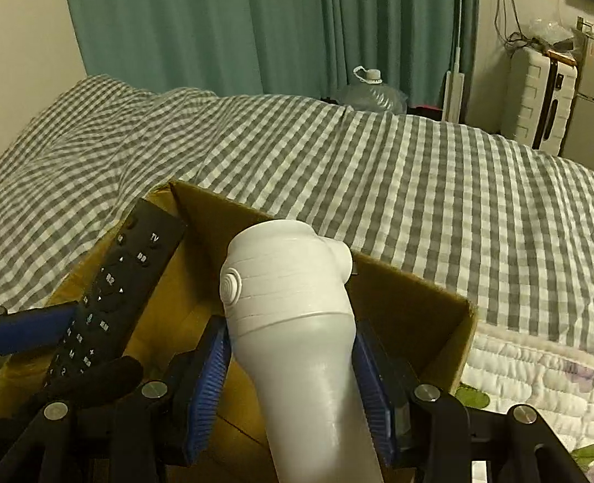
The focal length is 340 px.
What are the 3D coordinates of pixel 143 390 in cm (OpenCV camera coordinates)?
(-3.9, 3.8, 7.5)

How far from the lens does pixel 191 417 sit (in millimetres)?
70

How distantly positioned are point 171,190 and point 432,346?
17.2 centimetres

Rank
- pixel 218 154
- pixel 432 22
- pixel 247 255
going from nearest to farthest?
pixel 247 255, pixel 218 154, pixel 432 22

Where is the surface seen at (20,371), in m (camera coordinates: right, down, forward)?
(-0.151, 0.072, 0.131)

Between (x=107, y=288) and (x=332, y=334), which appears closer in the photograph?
(x=332, y=334)

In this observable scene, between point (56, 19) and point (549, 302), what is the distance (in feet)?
3.300

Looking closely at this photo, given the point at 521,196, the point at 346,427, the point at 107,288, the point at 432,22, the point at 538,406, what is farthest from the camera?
the point at 432,22

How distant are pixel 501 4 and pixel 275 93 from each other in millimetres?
1378

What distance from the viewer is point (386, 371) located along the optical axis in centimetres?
8.7

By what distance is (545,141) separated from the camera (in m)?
1.306

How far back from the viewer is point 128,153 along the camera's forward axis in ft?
1.340

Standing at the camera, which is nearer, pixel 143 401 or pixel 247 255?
pixel 143 401

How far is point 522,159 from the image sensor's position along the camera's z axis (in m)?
0.336

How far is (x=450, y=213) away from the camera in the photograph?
29.1 cm

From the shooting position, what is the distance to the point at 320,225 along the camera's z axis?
31.0 cm

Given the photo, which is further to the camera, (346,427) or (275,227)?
(275,227)

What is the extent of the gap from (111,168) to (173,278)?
24.4cm

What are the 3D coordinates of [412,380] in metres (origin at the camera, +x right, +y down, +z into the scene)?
(0.031, 0.038, 0.083)

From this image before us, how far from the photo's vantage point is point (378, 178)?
33.5 centimetres

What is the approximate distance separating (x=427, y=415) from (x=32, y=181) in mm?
468

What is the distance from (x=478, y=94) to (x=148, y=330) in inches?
84.09

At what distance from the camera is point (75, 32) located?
23.21 inches
